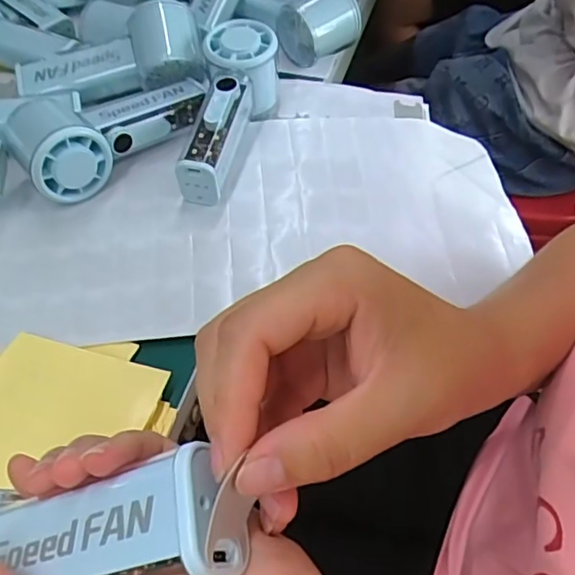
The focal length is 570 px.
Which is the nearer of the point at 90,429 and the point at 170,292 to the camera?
the point at 90,429

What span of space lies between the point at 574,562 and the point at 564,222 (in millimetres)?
656

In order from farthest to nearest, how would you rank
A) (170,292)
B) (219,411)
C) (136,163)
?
(136,163) > (170,292) > (219,411)

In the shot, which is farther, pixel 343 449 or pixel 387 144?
pixel 387 144

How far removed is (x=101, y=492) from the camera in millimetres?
183

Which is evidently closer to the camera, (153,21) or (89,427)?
(89,427)

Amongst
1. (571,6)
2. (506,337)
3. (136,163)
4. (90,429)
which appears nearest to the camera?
(506,337)

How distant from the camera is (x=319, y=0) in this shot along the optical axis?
500 mm

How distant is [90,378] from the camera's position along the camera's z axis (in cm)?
34.3

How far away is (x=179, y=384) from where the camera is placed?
338 mm

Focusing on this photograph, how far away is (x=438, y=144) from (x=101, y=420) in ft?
1.13

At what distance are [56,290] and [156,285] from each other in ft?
0.23

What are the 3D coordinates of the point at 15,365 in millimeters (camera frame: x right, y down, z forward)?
(-168, 48, 350)

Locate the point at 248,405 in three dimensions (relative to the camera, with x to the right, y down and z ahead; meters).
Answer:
(-0.012, 0.035, 0.169)

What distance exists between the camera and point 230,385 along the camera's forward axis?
16.8 cm

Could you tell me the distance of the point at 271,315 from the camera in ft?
0.56

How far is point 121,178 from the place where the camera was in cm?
43.3

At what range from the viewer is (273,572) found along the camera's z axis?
17.4 centimetres

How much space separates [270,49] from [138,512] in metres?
0.37

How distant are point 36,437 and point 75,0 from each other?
0.48m

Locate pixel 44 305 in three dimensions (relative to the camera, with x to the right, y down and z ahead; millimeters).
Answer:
(-164, 12, 381)

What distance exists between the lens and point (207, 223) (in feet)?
1.34

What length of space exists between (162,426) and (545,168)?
628 millimetres
